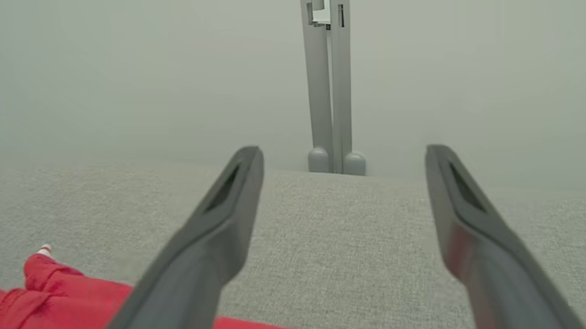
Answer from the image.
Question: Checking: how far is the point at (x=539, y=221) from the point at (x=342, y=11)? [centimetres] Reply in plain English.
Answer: Between the point at (x=539, y=221) and the point at (x=342, y=11), the distance is 42.9 cm.

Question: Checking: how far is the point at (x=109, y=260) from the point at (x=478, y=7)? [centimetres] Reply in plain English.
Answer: Between the point at (x=109, y=260) and the point at (x=478, y=7), the distance is 56.0 cm.

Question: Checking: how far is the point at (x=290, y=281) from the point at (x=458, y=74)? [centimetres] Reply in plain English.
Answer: Between the point at (x=290, y=281) and the point at (x=458, y=74), the distance is 46.8 cm.

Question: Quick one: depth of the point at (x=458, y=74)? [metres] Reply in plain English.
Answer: The point at (x=458, y=74) sits 0.619 m from the camera.

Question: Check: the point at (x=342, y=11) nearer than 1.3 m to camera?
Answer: Yep.

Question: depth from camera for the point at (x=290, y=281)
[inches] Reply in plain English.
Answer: From the viewpoint of this photo, the point at (x=290, y=281) is 11.9 in away.

